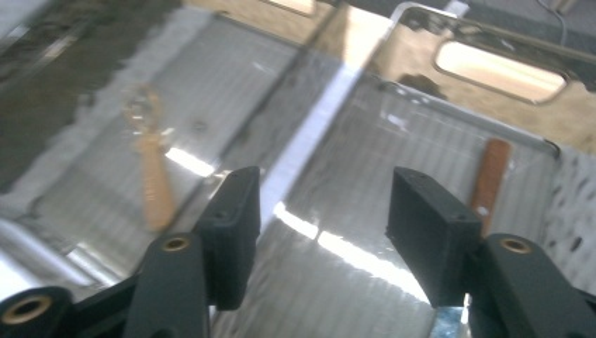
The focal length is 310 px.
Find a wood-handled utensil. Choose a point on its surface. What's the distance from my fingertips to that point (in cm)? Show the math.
Where the fingertips would meet: at (321, 187), depth ~ 11.2 cm
Wood-handled utensil: at (489, 175), depth ~ 22.8 cm
Forward = object depth - fingertip depth = 22.8 - 11.2 = 11.6 cm
Right of the fingertips ~ 13.6 cm
Down from the fingertips ~ -0.2 cm
Straight-line distance = sqrt(forward**2 + right**2 + down**2) = sqrt(11.6**2 + 13.6**2 + (-0.2)**2) = 17.9 cm
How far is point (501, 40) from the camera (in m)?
0.20
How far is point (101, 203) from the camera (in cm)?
23.5
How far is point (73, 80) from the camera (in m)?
0.22
